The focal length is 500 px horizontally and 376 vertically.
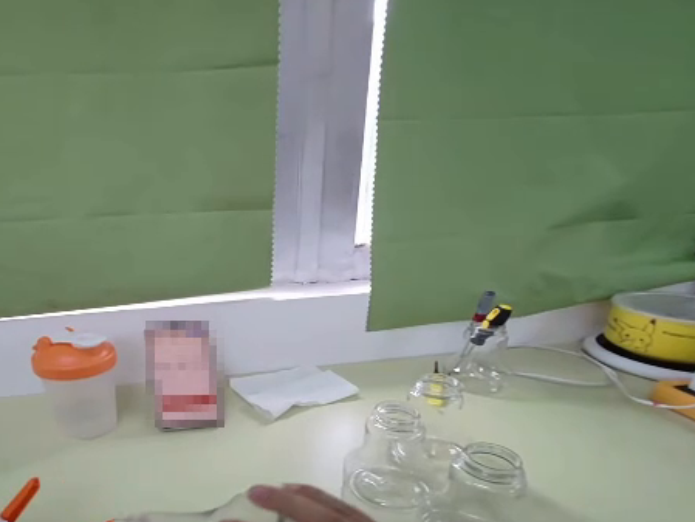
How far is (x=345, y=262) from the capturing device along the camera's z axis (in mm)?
785

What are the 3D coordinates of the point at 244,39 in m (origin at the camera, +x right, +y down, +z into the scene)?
(-0.104, -0.291, 0.515)

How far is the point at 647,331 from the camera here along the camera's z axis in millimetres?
802

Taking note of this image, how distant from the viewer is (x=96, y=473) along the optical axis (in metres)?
0.440

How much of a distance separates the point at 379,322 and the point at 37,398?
0.479 metres

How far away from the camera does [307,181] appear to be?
70.9 centimetres

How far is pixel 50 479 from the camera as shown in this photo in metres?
0.425

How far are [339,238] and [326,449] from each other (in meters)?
0.391

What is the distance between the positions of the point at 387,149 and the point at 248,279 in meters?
0.271

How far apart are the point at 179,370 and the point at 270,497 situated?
1.157ft

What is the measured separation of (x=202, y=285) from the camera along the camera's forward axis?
61.0 cm

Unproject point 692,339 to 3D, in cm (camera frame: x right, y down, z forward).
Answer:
(41.6, 13.9, 79.2)

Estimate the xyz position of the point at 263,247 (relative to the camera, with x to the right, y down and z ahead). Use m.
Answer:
(-0.104, -0.023, 0.626)

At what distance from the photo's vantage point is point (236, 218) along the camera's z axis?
1.945ft

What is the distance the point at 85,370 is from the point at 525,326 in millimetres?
679

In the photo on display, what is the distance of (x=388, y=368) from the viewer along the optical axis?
748 mm

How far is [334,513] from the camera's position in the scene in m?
0.243
